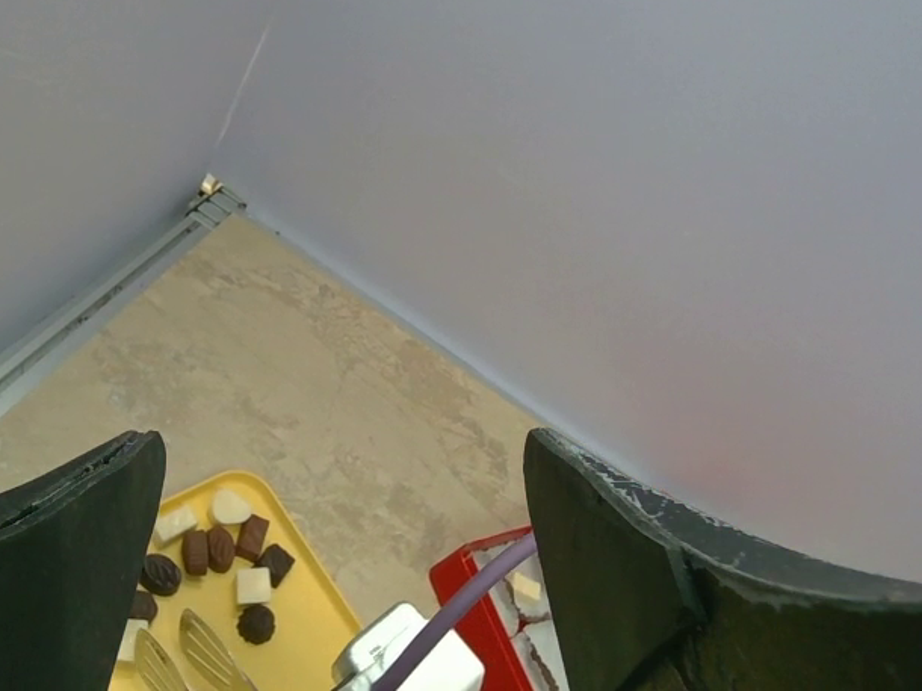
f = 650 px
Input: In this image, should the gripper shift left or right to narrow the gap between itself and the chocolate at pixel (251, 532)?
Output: left
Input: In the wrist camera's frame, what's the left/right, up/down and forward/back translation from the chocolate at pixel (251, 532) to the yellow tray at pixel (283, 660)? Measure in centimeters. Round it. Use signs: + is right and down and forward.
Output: (3, 9, -4)
